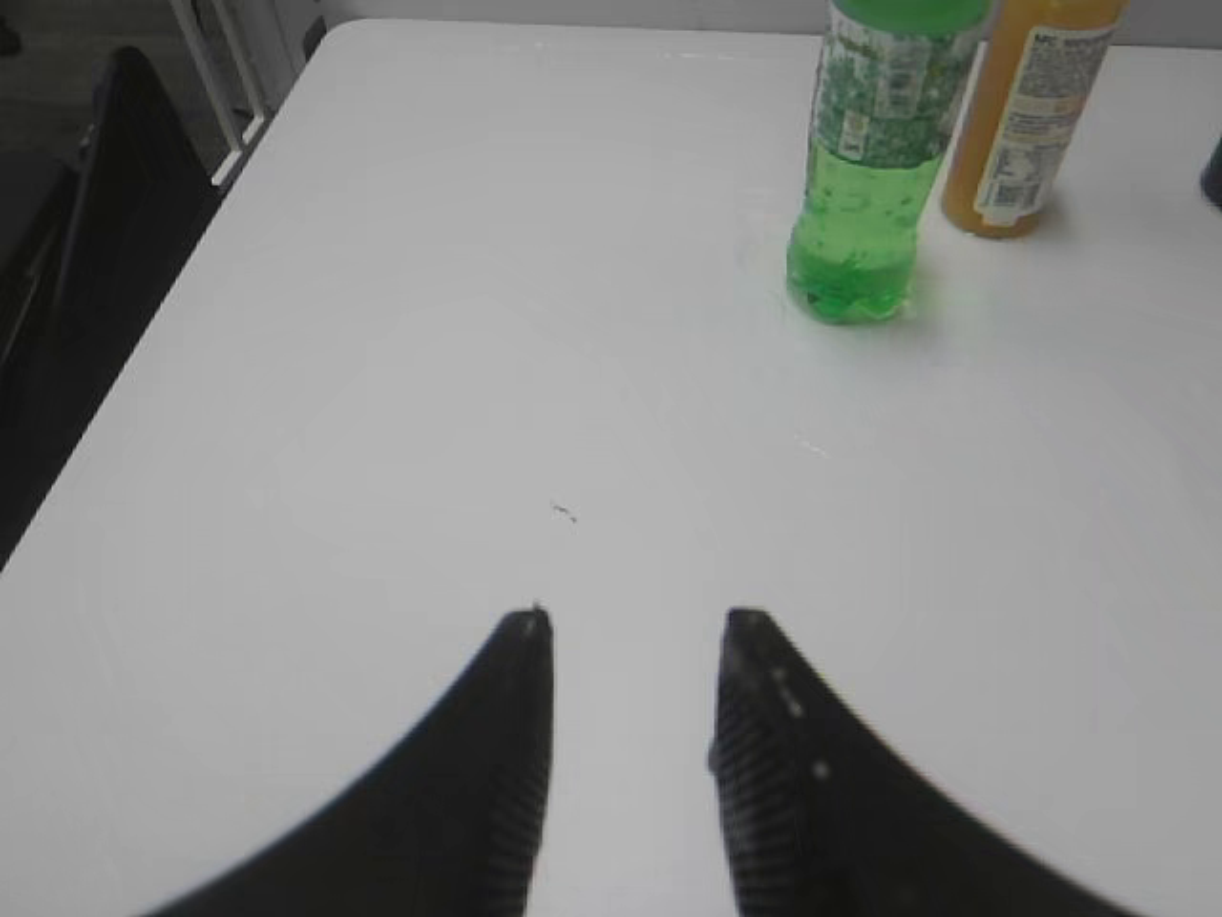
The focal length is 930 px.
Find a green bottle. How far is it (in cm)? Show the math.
Position in the image: (898, 56)
Opposite edges: (810, 144), (938, 166)
Span in pixels = √((938 − 810)² + (166 − 144)²) = 130 px
Real span ≈ 5.4 cm
Distance from the camera = focal length × real span ÷ span in pixels = 930 × 5.4 ÷ 130 = 38.6 cm
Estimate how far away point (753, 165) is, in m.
0.55
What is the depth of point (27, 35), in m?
1.94
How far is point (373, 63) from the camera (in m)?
0.64
